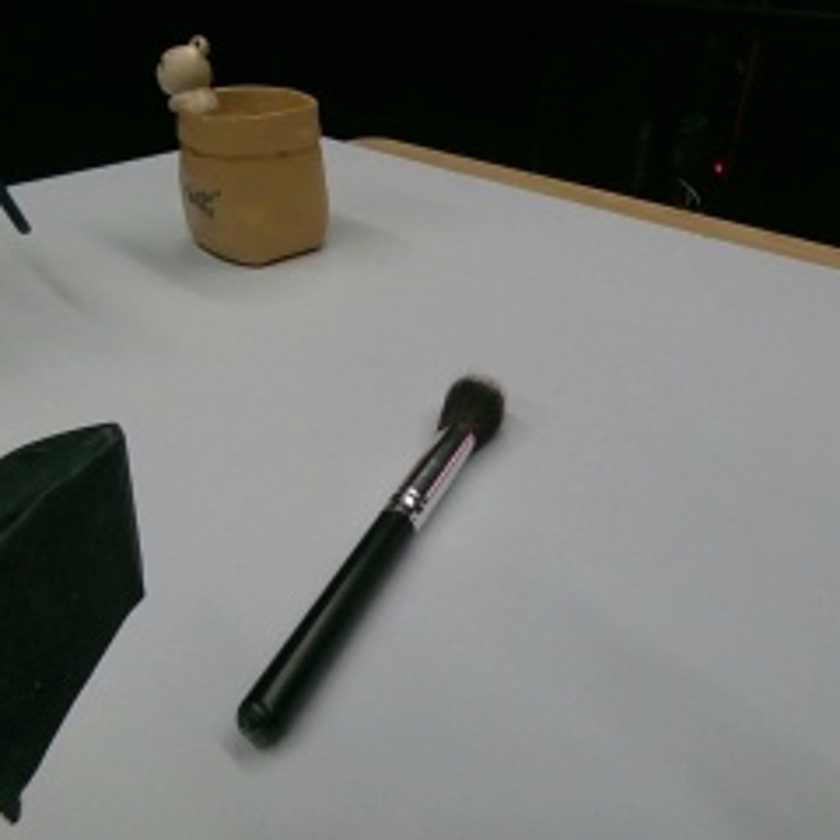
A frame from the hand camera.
What's the tan bear cup's width, in m? -> 0.075
I need to know which is nearer the camera, the black makeup brush or the tan bear cup. -> black makeup brush
